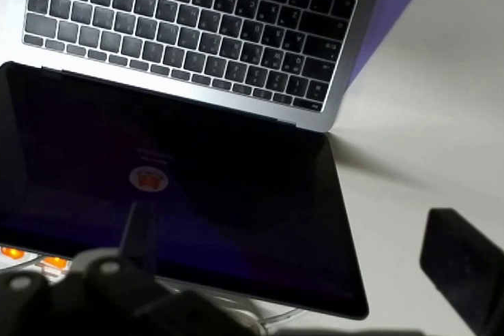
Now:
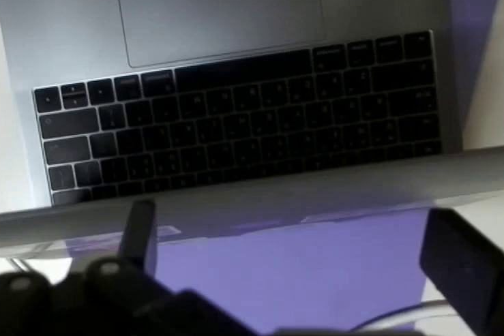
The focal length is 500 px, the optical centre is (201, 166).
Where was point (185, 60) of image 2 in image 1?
out of view
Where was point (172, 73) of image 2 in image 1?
out of view
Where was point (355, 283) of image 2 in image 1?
hidden
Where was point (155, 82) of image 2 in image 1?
out of view
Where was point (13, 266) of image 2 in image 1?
out of view
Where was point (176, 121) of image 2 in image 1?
out of view
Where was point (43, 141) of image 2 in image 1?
out of view
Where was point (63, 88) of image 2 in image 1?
out of view
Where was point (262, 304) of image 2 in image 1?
hidden
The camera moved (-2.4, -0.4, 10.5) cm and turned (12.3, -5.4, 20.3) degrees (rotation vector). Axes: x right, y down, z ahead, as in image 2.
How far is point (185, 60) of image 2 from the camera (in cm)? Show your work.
In image 1: out of view, so can't triangulate
Depth ≈ 35.2 cm
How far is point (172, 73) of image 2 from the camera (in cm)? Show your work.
In image 1: out of view, so can't triangulate
Depth ≈ 35.2 cm
